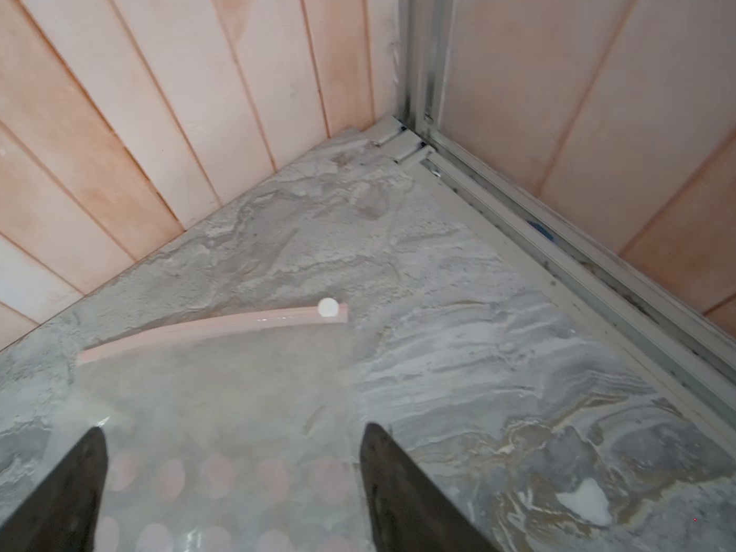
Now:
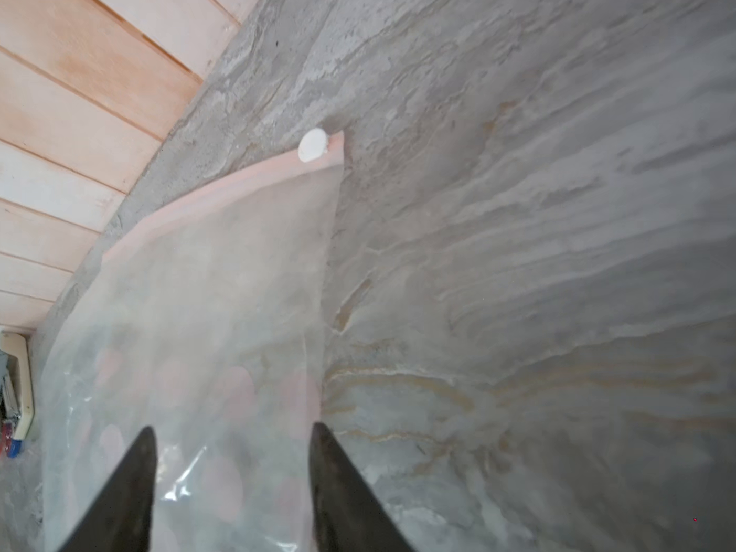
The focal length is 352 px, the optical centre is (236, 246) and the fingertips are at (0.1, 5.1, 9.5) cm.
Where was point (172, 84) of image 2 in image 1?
[162, 226]
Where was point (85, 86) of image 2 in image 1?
[96, 210]
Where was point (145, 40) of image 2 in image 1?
[157, 195]
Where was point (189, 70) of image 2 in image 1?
[178, 220]
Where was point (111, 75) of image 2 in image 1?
[121, 209]
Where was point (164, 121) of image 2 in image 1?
[143, 248]
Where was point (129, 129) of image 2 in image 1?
[114, 247]
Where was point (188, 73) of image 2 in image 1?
[176, 222]
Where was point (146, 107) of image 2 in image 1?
[135, 235]
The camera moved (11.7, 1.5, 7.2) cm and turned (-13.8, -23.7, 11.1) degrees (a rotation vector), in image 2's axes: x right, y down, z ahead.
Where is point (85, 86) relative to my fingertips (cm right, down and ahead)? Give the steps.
In image 1: (96, 210)
Lens distortion: small
With the camera's turn undone = (96, 210) rotated by (13.8, 23.7, -11.1) degrees = (233, 140)
Shift in x = 233 − 85 = 148 px
Pixels from centre = 233 − 236 = -3 px
Depth = (focal length × move right − pixels from centre × move ahead) ÷ shift = (352 × 11.7 − (-3) × 7.2) ÷ 148 = (4118.4 − (-21.6)) ÷ 148 = 4140 ÷ 148 = 28.0 cm
Right of the camera ≈ -12.0 cm
Down from the camera ≈ -11.8 cm
Offset = (right, down, depth) − fingertips = (-12.0, -11.8, 28.0) − (0.1, 5.1, 9.5) = (-12.1, -16.9, 18.5) cm
Would the fingertips close on that exact spot? no
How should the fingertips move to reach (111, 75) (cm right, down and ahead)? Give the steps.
In image 1: (121, 209)
Lens distortion: small
With the camera's turn undone = (121, 209) rotated by (13.8, 23.7, -11.1) degrees = (255, 132)
Shift in x = 255 − 111 = 144 px
Pixels from centre = 255 − 236 = 19 px
Depth = (focal length × move right − pixels from centre × move ahead) ÷ shift = (352 × 11.7 − 19 × 7.2) ÷ 144 = (4118.4 − 136.8) ÷ 144 = 3981.6 ÷ 144 = 27.6 cm
Right of the camera ≈ -9.8 cm
Down from the camera ≈ -12.5 cm
Offset = (right, down, depth) − fingertips = (-9.8, -12.5, 27.6) − (0.1, 5.1, 9.5) = (-9.9, -17.6, 18.1) cm
Would the fingertips close on that exact spot? no
